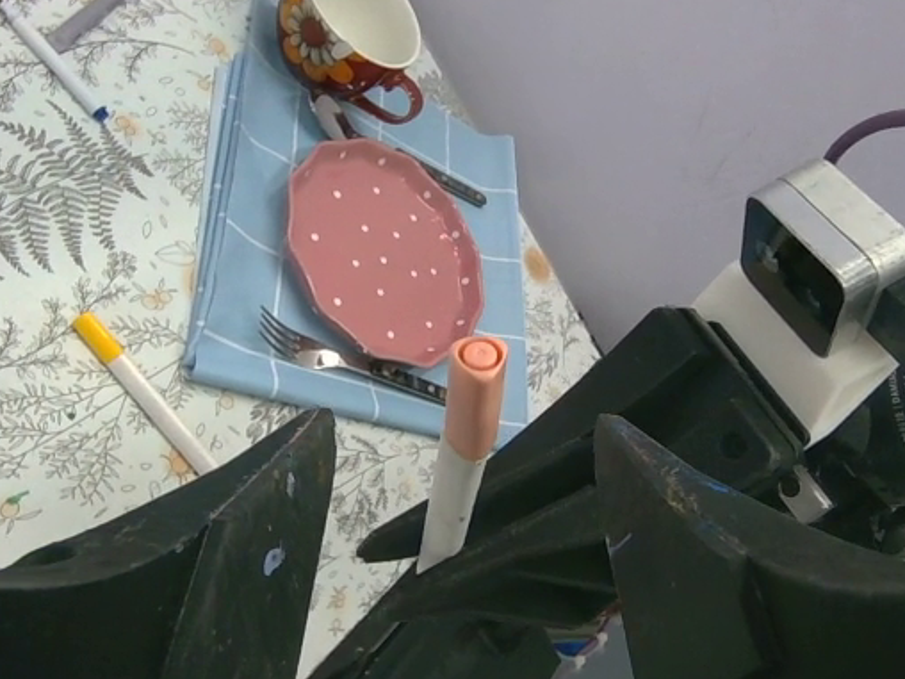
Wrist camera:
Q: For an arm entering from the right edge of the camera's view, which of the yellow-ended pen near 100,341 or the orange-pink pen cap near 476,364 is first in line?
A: The orange-pink pen cap.
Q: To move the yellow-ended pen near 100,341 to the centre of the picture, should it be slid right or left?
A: Right.
